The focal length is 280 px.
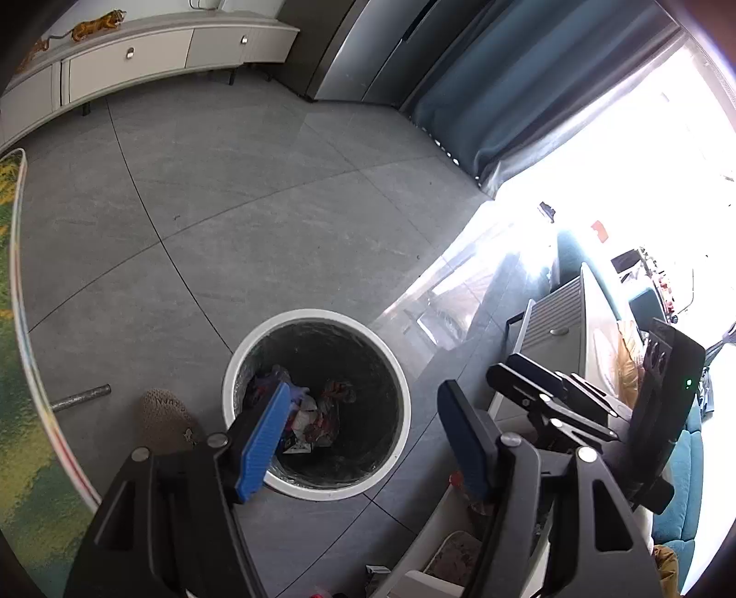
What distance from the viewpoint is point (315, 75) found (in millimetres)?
1053

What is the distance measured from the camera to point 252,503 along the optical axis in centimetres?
42.2

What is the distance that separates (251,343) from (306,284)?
406mm

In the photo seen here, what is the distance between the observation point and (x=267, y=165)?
0.837 m

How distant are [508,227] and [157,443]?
1948 mm

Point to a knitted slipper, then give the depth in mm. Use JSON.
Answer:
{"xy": [163, 419], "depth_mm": 387}

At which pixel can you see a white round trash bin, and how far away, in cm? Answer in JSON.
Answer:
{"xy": [400, 437], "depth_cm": 35.4}

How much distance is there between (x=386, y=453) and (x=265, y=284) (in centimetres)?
48.1

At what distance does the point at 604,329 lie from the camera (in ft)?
1.976

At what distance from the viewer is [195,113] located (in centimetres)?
79.5

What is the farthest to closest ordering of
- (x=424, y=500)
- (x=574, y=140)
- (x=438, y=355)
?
1. (x=574, y=140)
2. (x=438, y=355)
3. (x=424, y=500)

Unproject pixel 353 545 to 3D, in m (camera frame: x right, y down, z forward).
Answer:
(-0.024, 0.518, 0.461)

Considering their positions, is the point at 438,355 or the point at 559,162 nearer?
the point at 438,355

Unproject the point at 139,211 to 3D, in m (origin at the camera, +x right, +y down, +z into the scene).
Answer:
(-0.609, -0.267, 0.548)

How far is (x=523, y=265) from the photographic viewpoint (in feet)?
4.776

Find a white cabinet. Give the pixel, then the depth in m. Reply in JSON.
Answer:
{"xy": [561, 322], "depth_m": 0.693}

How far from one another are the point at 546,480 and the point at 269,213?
83.5 cm

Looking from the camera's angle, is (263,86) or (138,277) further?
(263,86)

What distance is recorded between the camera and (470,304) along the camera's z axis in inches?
39.97

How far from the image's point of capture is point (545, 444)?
0.122m
